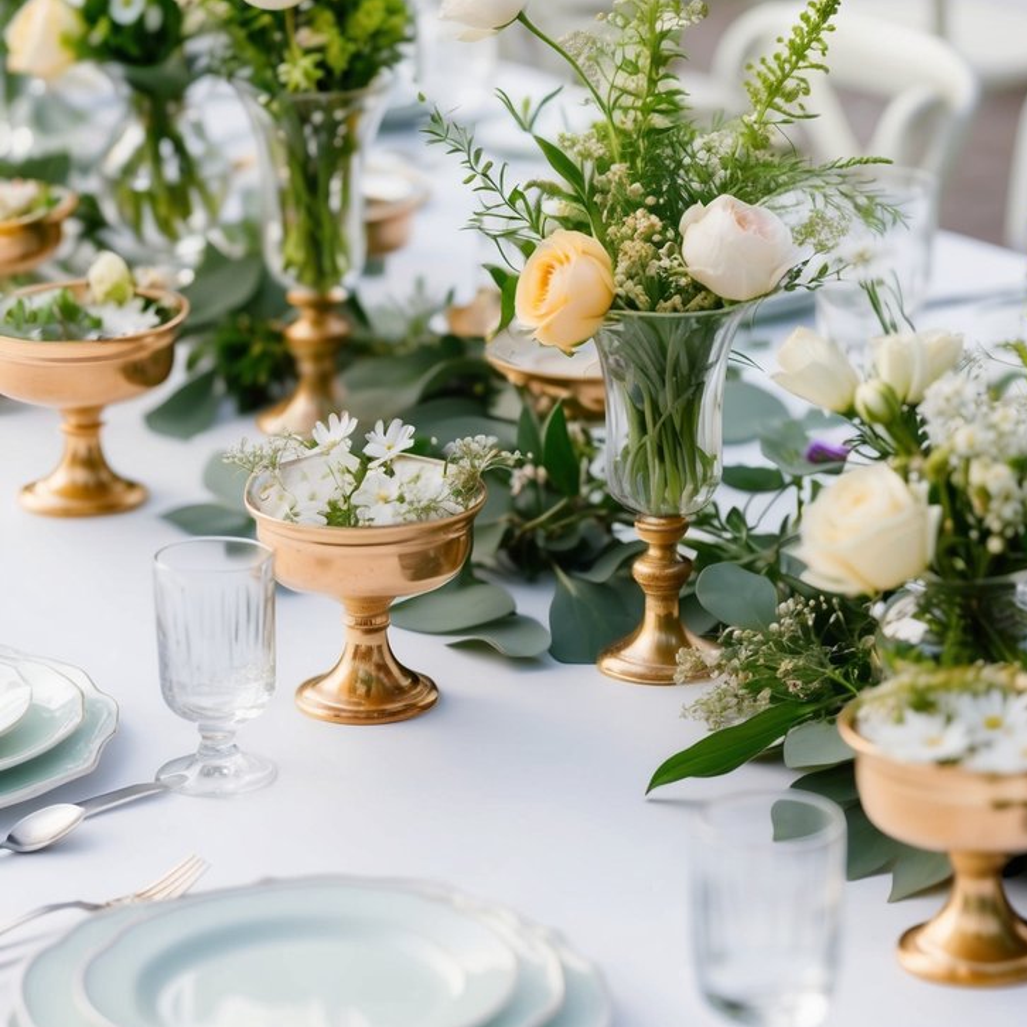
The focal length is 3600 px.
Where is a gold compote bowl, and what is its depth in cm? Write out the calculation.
Pixel: (978, 852)
Edges: (964, 766), (998, 986)
Apparent size = sqrt((998 - 964)^2 + (986 - 766)^2) = 223 px
Real size ≈ 10.8 cm
Depth = focal length * real size / apparent size = 3600 * 10.8 / 223 = 174.3 cm
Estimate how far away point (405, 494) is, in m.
2.017
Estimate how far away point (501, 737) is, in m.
2.027
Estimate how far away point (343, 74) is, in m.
2.422
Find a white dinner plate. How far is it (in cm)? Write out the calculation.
Pixel: (300, 978)
Edges: (79, 992), (517, 968)
Apparent size = sqrt((517 - 79)^2 + (992 - 968)^2) = 439 px
Real size ≈ 21.1 cm
Depth = focal length * real size / apparent size = 3600 * 21.1 / 439 = 173.0 cm
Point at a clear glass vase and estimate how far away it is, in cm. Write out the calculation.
Pixel: (313, 181)
Edges: (313, 293), (316, 92)
Apparent size = sqrt((316 - 313)^2 + (293 - 92)^2) = 201 px
Real size ≈ 13.7 cm
Depth = focal length * real size / apparent size = 3600 * 13.7 / 201 = 245.4 cm
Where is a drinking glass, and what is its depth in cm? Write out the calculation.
Pixel: (217, 657)
Edges: (214, 539), (221, 794)
Apparent size = sqrt((221 - 214)^2 + (794 - 539)^2) = 255 px
Real size ≈ 13.7 cm
Depth = focal length * real size / apparent size = 3600 * 13.7 / 255 = 193.4 cm
